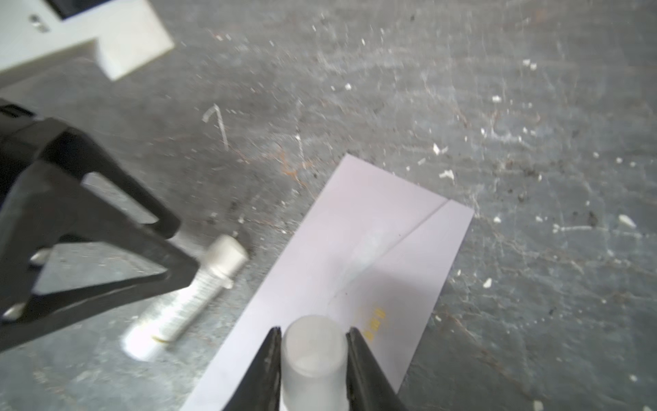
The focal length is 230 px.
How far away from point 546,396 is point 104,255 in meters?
0.34

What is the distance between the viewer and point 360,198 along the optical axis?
19.2 centimetres

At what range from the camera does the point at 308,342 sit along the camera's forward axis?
83 millimetres

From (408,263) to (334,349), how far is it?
104mm

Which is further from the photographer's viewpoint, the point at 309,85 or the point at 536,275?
the point at 309,85

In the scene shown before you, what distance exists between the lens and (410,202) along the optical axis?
18.3 cm

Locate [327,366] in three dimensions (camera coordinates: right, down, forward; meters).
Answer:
(0.004, 0.050, 0.077)

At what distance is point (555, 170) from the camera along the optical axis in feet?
0.58

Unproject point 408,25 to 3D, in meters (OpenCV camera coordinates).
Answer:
(0.111, -0.198, 0.269)

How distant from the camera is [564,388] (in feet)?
0.42

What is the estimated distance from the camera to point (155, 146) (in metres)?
0.26

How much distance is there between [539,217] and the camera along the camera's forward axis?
6.47 inches

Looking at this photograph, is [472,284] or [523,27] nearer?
[472,284]

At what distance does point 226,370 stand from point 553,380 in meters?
0.20

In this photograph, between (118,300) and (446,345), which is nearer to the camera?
(118,300)

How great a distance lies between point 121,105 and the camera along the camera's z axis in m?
0.30

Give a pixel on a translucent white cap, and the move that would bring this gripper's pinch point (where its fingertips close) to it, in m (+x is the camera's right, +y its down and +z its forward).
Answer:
(312, 352), offset (0.001, -0.003, -0.014)

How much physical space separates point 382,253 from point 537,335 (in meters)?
0.10
